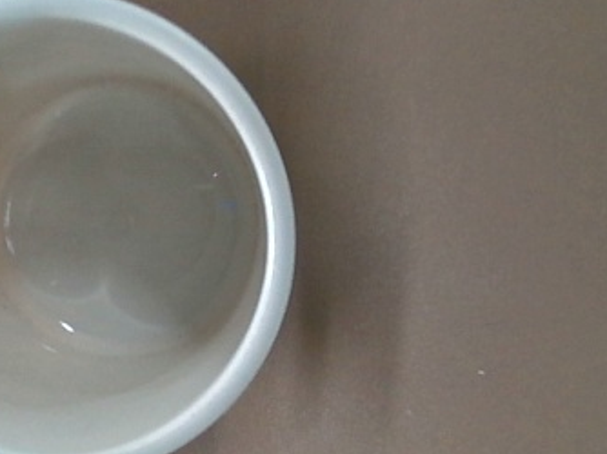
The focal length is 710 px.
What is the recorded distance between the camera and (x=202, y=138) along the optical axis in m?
0.215

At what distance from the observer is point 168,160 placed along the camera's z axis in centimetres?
21.4

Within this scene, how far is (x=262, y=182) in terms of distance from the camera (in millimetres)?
136

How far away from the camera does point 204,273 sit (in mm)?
217

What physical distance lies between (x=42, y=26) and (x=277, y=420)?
139 millimetres

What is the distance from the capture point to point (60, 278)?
21.3 centimetres

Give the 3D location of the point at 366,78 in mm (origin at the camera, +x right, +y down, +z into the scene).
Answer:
(18, -44, 219)

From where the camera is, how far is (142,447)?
13.3 cm

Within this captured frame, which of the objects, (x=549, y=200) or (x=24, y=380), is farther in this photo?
(x=549, y=200)

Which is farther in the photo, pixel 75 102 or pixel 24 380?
pixel 75 102

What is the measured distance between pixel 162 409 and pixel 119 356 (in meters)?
0.068

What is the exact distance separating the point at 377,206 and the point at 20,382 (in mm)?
116

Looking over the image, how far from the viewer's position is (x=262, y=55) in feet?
0.707

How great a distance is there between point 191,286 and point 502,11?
0.407ft

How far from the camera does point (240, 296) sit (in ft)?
0.716

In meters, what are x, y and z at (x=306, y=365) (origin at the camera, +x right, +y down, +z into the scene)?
(0.000, 0.044, 0.221)

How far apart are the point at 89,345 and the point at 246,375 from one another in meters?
0.091

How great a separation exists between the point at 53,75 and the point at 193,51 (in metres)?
0.076

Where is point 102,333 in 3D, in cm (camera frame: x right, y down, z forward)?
(-6.3, 3.3, 21.2)

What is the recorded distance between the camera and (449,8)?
0.220 m
